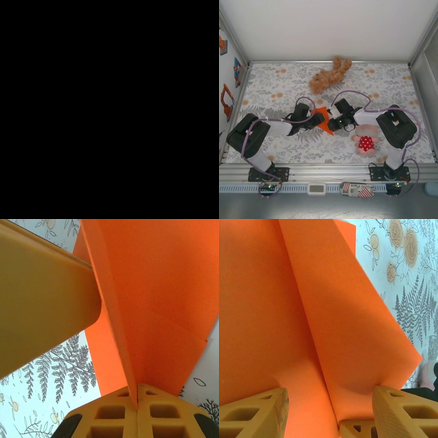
| lateral gap to the paper at (172, 310) | Right 1.7 cm |
| the paper at (172, 310) z distance from camera | 8.6 cm |
